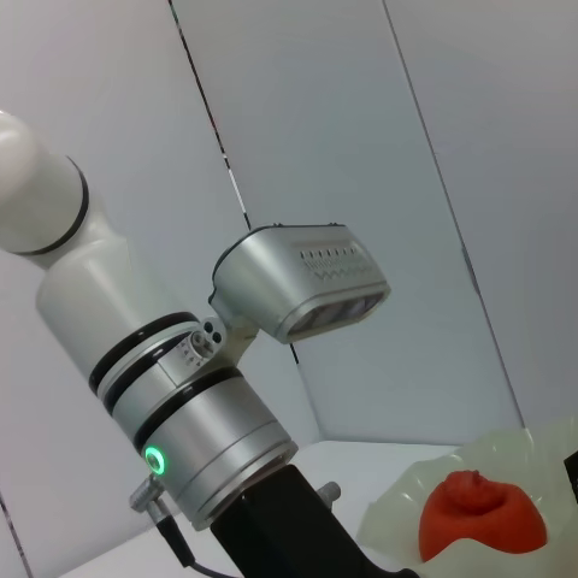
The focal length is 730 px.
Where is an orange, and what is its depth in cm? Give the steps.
Location: (481, 515)
Edge pixels: (420, 518), (536, 508)
Size in pixels = √((536 − 420)² + (518 − 508)²) = 116 px
True size ≈ 8.1 cm
Depth = focal length × true size / size in pixels = 730 × 8.1 / 116 = 51.0 cm
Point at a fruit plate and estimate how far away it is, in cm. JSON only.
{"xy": [549, 453], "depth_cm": 59.0}
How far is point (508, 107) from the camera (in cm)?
61.1
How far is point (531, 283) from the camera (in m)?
0.65
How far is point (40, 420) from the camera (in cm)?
85.5
